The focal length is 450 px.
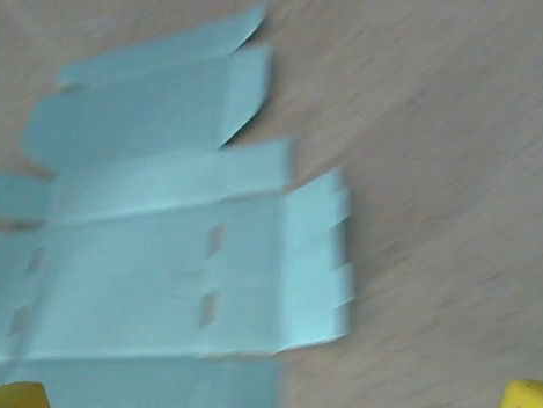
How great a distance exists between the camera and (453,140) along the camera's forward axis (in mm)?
269

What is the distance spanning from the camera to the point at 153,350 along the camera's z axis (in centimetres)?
25.9

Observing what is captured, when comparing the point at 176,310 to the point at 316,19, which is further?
the point at 316,19

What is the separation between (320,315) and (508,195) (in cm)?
11.9

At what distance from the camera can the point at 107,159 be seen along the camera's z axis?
357 mm

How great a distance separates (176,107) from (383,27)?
16.5cm

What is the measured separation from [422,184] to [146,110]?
0.743ft

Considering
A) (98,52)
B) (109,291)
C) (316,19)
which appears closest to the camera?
(109,291)

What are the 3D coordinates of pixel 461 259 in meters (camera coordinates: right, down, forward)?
(0.098, 0.028, 0.232)

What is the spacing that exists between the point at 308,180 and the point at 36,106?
0.291 m

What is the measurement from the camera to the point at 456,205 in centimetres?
24.8

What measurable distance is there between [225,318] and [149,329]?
0.049 meters

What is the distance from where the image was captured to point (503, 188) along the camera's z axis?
0.245m

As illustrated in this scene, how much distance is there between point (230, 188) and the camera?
0.303 meters

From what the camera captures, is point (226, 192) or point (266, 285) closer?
point (266, 285)

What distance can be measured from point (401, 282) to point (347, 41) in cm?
19.0

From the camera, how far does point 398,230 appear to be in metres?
0.251

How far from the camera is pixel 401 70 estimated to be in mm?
308

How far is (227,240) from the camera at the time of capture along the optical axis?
28.3cm

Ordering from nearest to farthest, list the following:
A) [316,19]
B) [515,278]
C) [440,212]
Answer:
[515,278] → [440,212] → [316,19]

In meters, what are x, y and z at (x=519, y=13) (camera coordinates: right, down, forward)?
(0.160, -0.123, 0.301)

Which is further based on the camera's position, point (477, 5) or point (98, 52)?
point (98, 52)

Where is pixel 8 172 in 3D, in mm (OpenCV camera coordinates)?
(-228, -27, 390)
